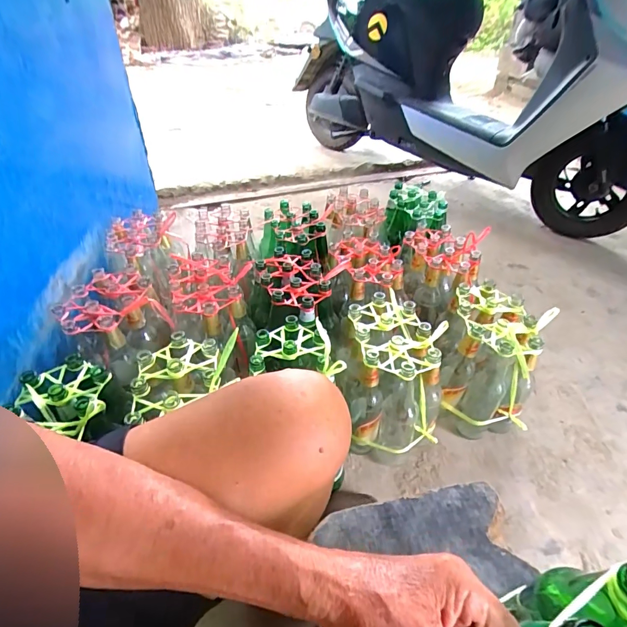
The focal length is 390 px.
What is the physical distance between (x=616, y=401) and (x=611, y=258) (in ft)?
2.749

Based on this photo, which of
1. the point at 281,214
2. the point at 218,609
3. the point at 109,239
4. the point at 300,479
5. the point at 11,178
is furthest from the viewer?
the point at 281,214

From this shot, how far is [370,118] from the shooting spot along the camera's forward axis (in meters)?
1.903

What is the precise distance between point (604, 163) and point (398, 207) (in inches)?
36.69

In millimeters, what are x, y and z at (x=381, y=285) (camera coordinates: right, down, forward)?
(163, -67, 929)

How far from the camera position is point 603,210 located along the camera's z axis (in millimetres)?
1608

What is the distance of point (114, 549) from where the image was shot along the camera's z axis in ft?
0.813

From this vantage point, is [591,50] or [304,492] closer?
[304,492]

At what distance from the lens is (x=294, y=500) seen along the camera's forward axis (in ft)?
1.039

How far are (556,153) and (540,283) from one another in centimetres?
54.2

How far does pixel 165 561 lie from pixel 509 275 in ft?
4.888

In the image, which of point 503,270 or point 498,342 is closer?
point 498,342

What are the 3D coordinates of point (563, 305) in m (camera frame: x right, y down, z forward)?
(0.846, -0.026, 1.323)

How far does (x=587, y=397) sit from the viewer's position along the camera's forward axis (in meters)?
1.028

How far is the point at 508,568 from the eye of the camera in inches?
19.89

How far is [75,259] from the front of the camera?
980mm

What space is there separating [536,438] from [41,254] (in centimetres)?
117.3

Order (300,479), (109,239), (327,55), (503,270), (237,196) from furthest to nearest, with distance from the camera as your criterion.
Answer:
1. (327,55)
2. (237,196)
3. (503,270)
4. (109,239)
5. (300,479)

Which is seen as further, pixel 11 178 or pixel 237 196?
pixel 237 196

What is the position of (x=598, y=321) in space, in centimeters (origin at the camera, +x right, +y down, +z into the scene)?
(93.5, 2.5, 128.0)

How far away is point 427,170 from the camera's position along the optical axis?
2.242m

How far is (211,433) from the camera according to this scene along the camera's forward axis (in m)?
0.311

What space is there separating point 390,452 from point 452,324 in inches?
13.15
